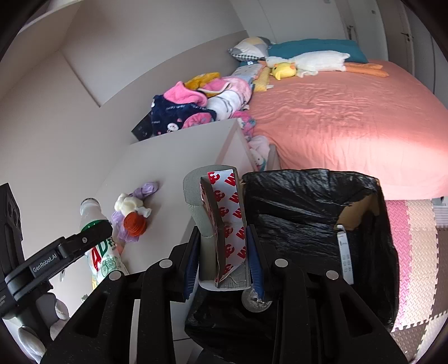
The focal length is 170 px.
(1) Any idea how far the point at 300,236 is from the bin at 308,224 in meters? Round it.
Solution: 0.04 metres
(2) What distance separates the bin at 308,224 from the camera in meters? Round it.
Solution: 0.44 metres
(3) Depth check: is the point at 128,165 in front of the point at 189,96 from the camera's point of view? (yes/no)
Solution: yes
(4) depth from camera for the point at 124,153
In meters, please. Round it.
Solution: 0.60 metres
